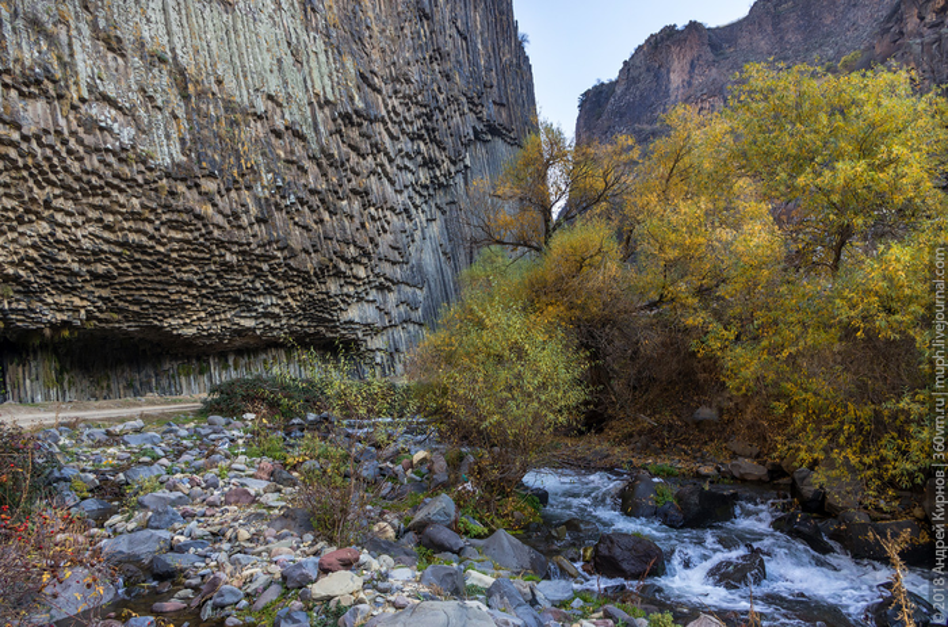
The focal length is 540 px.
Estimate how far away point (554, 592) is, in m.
5.562
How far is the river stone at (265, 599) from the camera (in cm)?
448.0
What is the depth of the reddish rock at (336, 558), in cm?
494.5
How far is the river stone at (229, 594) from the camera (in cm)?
447.7
